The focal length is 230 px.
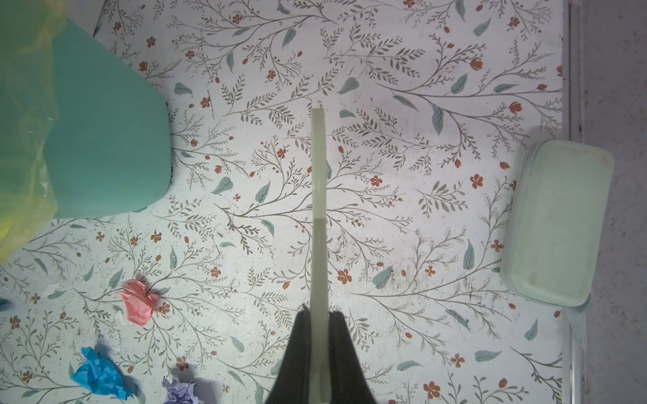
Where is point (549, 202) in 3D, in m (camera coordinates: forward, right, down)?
(0.243, 0.246, 0.006)

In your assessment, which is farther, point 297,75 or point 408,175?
point 297,75

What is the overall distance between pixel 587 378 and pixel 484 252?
6.87 inches

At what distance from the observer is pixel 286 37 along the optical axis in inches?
13.42

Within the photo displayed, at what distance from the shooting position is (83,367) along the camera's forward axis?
31.8cm

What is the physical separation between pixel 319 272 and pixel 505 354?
0.317 meters

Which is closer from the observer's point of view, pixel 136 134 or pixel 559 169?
pixel 559 169

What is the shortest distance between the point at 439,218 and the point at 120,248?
1.505 ft

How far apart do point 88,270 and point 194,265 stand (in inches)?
6.70

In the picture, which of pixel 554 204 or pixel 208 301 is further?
pixel 208 301

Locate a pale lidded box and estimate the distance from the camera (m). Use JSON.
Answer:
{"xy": [556, 224], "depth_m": 0.239}

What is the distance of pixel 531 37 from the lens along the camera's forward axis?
0.994 feet

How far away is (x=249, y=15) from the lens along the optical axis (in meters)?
0.351

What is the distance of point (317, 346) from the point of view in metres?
0.077

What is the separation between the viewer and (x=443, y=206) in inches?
11.58

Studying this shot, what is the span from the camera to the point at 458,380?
27.3cm

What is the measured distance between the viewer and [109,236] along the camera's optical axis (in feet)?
1.119

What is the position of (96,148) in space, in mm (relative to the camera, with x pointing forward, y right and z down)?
(225, -224, -45)
